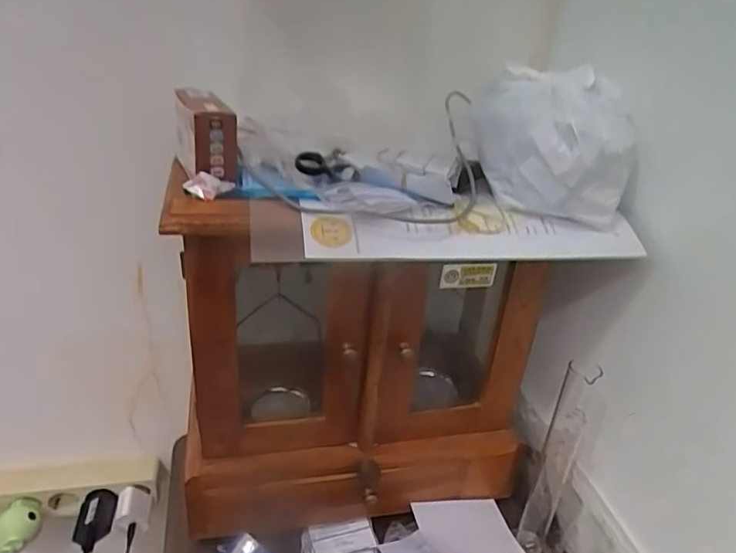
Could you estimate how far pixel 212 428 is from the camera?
545 mm

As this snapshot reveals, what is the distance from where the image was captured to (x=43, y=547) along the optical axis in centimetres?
80.6

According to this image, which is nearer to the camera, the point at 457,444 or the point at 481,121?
the point at 481,121

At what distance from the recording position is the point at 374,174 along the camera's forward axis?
1.534ft

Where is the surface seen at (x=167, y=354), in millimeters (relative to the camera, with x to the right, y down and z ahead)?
(-255, 99, 694)

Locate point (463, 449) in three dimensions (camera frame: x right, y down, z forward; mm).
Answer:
(107, 194, 618)

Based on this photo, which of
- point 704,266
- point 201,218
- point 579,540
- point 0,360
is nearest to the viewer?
point 201,218

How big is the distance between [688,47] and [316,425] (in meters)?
0.484

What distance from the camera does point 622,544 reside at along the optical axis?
0.537m

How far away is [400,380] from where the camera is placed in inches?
22.35

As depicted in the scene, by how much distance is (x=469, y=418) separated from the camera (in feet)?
2.062

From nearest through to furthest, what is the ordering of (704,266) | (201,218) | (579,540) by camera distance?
1. (201,218)
2. (704,266)
3. (579,540)

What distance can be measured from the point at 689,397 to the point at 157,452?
2.213ft

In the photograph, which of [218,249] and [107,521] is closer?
[218,249]

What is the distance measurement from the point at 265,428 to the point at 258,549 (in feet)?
0.396

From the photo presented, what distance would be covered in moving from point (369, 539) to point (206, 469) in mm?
204

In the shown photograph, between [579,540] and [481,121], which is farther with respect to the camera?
[579,540]

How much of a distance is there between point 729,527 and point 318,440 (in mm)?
385

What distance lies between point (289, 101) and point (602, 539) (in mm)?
558

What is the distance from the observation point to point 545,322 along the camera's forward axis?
0.661 metres

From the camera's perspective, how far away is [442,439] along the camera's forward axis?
62.3 cm

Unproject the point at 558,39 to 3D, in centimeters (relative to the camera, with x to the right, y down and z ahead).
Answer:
(21.2, -26.4, 61.1)

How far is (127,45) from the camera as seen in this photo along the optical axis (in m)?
0.313
